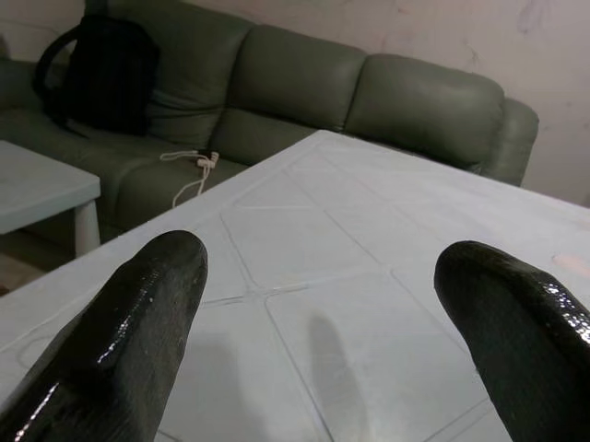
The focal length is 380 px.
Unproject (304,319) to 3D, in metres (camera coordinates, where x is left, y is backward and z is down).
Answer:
(-0.003, -0.220, 0.058)

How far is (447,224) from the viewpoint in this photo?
0.447 metres

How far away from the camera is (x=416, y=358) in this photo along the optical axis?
0.212m

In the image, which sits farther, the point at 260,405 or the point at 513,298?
the point at 260,405

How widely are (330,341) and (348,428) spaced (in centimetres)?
5.3

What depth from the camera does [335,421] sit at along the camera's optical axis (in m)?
0.163

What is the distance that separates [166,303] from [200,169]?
1146mm

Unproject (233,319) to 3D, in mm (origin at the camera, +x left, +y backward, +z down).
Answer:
(36, -205, 54)

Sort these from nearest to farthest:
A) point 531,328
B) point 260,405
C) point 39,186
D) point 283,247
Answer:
1. point 531,328
2. point 260,405
3. point 283,247
4. point 39,186

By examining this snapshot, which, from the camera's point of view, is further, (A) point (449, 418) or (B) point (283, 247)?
(B) point (283, 247)

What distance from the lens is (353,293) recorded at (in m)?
0.258

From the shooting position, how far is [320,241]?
0.317 metres

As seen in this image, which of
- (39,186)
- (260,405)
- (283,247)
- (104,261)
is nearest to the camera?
(260,405)

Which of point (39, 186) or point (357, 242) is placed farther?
point (39, 186)

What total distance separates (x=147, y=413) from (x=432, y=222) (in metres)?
0.417

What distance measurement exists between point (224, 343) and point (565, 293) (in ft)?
0.507

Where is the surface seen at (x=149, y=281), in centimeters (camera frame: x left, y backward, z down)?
(2.8, -7.1, 1.2)

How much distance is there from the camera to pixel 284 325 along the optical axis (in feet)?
0.692

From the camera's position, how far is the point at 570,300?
0.220ft

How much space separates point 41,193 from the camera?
0.831m

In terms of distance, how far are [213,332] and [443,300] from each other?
12.9 cm

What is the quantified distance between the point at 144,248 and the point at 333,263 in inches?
8.42

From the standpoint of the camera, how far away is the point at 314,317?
0.736ft
